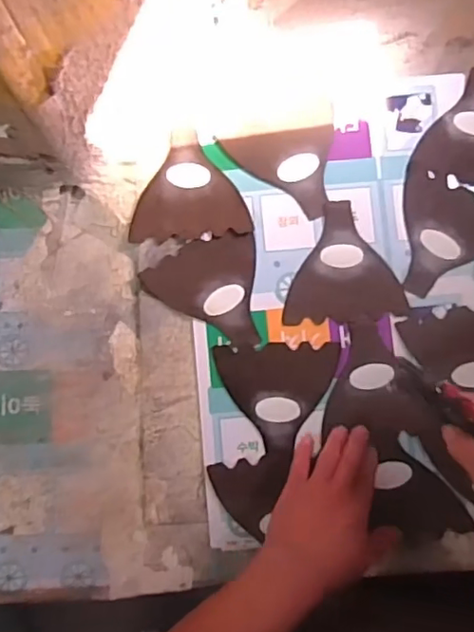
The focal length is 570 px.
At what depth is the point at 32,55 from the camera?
0.492m

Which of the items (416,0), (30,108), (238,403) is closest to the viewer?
(30,108)

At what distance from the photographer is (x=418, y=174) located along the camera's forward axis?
674 mm

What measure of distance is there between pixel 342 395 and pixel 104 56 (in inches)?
16.84

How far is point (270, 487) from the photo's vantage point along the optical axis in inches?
24.70

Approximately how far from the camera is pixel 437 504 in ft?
2.003

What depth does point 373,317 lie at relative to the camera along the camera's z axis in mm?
655

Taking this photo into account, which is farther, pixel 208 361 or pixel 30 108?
pixel 208 361

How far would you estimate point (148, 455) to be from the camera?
639 millimetres

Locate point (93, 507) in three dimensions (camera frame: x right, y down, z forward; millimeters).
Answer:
(-161, 215, 634)

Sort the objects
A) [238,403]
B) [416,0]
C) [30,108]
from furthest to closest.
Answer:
[416,0]
[238,403]
[30,108]

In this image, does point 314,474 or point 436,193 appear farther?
point 436,193

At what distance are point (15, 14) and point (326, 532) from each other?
498mm

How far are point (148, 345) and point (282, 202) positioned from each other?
0.745 ft

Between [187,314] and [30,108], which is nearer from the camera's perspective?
[30,108]

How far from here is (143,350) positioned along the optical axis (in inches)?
25.84

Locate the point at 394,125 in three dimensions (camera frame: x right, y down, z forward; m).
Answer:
(0.185, -0.223, 0.683)

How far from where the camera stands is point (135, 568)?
620 millimetres

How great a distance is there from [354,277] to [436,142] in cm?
18.9

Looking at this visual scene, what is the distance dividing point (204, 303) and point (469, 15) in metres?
0.474

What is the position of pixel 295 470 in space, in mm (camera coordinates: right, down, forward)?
(60, 157, 577)

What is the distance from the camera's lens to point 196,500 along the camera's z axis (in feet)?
2.075

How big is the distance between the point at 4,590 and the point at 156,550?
0.176 meters
